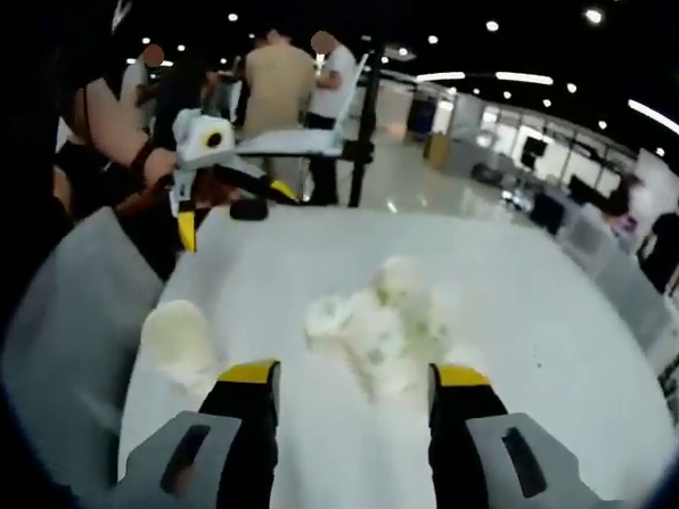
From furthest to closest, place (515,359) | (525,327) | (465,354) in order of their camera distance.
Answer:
1. (525,327)
2. (515,359)
3. (465,354)

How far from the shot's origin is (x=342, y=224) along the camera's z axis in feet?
1.790

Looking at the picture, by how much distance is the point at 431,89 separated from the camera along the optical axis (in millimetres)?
4147

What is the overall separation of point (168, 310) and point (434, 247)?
51.0cm

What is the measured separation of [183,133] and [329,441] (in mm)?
398

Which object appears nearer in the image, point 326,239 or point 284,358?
point 284,358

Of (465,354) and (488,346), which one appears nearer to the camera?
(465,354)

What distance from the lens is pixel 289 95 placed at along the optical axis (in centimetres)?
119.9

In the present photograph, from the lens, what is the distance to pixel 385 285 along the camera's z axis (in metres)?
0.286

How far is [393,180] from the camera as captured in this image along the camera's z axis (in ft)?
11.185

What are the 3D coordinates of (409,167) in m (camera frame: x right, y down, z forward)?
(1.302, -1.635, 4.201)

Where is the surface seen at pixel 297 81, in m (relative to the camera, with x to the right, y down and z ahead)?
(-0.264, -1.041, 1.165)

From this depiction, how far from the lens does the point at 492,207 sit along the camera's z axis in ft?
10.708

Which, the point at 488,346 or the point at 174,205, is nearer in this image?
the point at 174,205

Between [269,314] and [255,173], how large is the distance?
0.650 ft

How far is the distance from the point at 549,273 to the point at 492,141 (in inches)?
195.73

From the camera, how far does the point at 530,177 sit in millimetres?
3525

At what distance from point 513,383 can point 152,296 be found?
559 millimetres

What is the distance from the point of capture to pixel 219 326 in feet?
0.935

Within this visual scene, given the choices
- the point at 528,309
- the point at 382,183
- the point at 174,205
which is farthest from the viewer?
the point at 382,183

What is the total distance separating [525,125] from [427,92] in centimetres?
227.7

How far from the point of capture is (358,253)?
461 millimetres

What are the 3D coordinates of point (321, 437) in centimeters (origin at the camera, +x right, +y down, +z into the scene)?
(-2.0, 18.4, 19.1)
